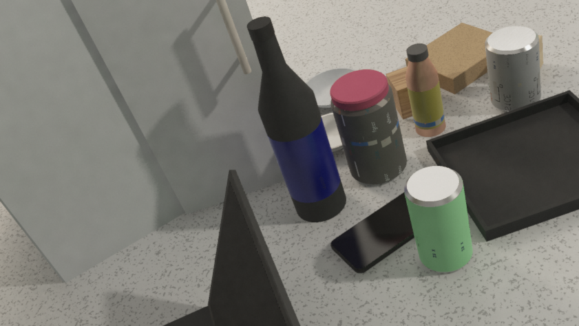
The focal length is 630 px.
The box @ (459, 56) has a depth from the camera of 1058 mm.
The camera is separated from the bottle @ (296, 130) by 796 mm.
The segment joining the box @ (459, 56) and the bottle @ (296, 130) has a length of 405 mm.
The scene depth at the phone @ (375, 236) is 835 mm.
Measured from the camera, pixel (402, 155) is 909 mm away.
The distance from pixel (214, 196) to the phone @ (375, 236) is 275 mm.
